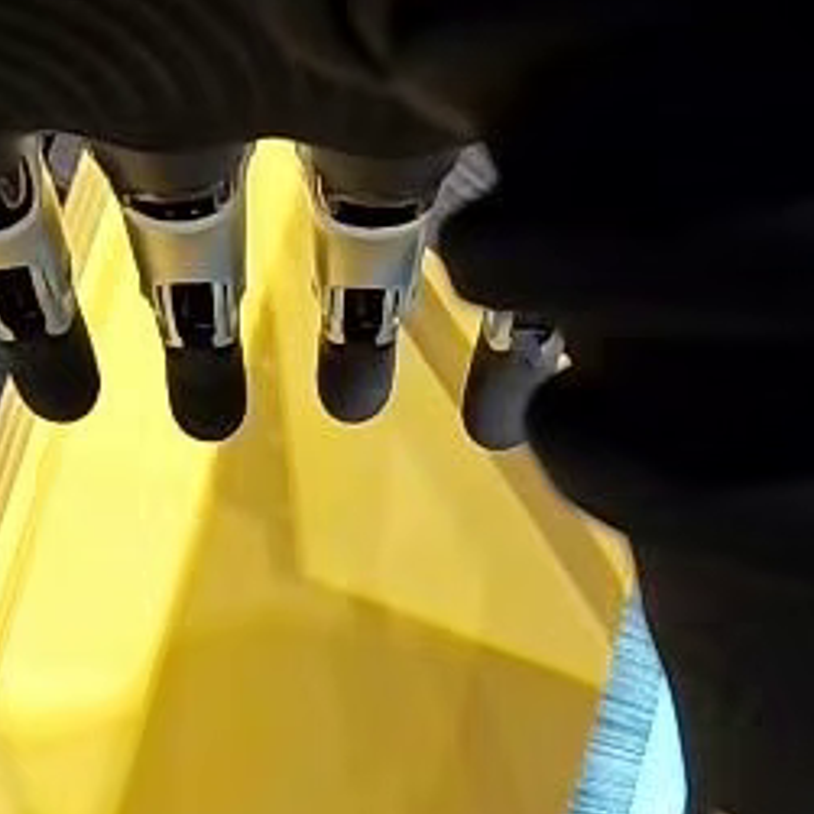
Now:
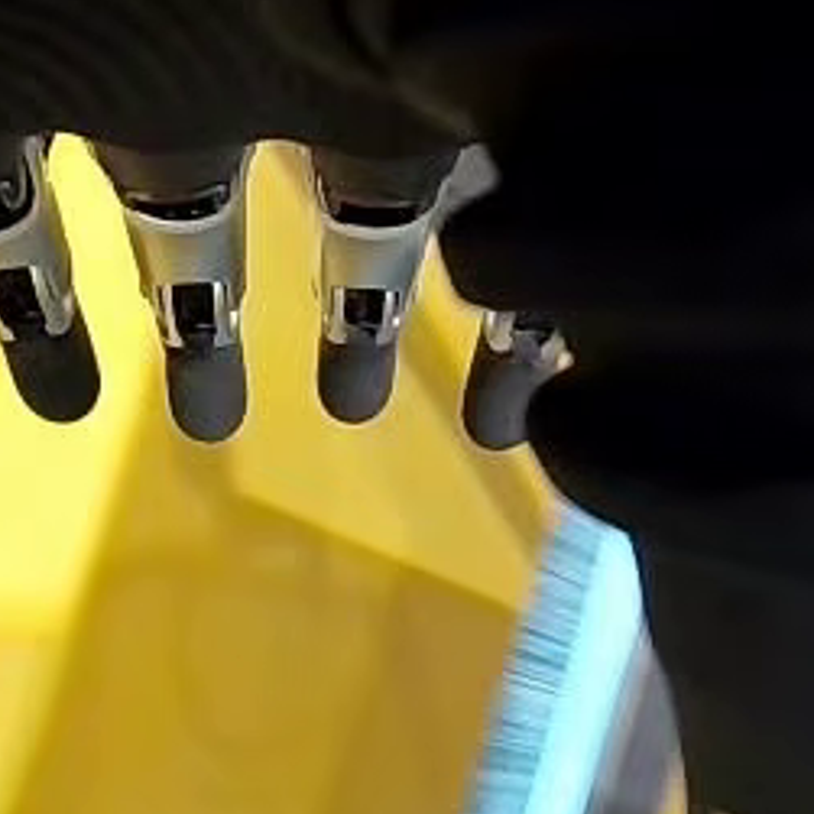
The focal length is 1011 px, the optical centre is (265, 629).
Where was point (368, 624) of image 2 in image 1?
[448, 696]
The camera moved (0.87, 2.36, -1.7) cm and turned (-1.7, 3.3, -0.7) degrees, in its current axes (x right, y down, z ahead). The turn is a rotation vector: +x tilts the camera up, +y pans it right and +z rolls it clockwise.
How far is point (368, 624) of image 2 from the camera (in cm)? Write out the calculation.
In image 1: (448, 696)
Lens distortion: small
Without the rotation = (448, 696) rotated by (1.7, -3.3, 0.7) degrees = (388, 667)
Parallax in y = 667 - 624 = 43 px
Pixels from centre = 667 - 629 = 38 px
Depth = (focal length * move down - pixels from centre * move ahead) / parallax = (1011 * 2.36 - 38 * (-1.7)) / 43 = (2385.96 - (-64.6)) / 43 = 2450.56 / 43 = 57.0 cm
